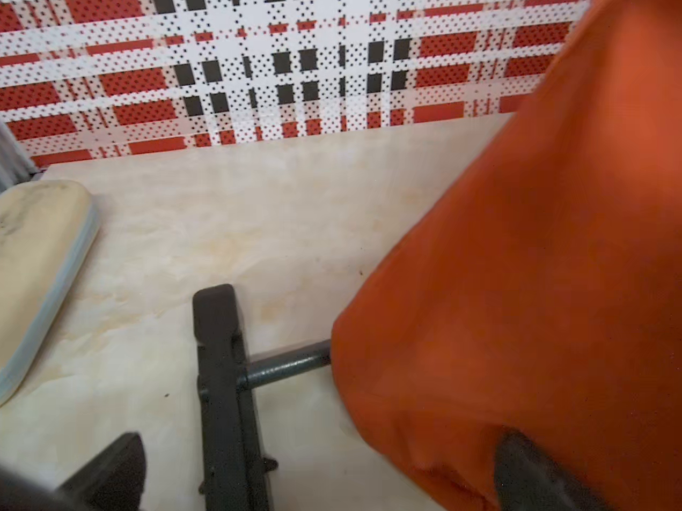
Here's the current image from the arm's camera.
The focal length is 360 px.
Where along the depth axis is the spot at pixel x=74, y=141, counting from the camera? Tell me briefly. That's 0.410 metres.
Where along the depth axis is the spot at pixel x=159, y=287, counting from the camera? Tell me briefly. That's 0.259 metres.
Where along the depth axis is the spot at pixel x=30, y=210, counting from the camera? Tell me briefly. That's 0.251 metres.
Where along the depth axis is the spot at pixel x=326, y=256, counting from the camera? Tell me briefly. That's 0.279 metres.
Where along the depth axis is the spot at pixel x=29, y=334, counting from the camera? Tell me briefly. That's 0.204 metres.
